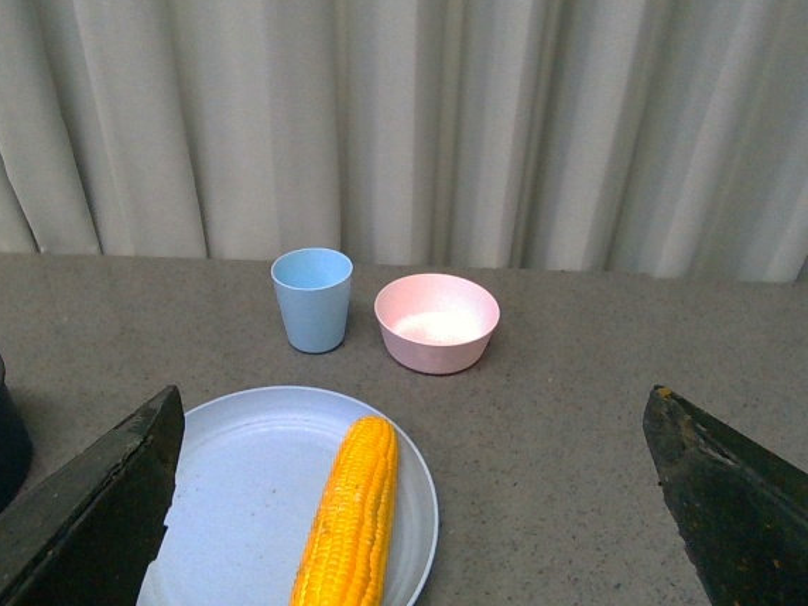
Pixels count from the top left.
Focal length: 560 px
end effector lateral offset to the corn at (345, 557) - 1.5 cm to the left.
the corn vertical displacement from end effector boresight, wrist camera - 22.5 cm down.
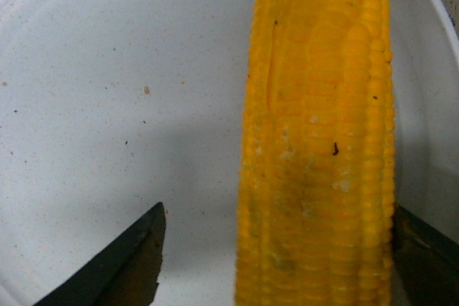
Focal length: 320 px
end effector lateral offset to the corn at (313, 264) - 1.1 cm to the right.
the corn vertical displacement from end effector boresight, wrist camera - 0.2 cm down.
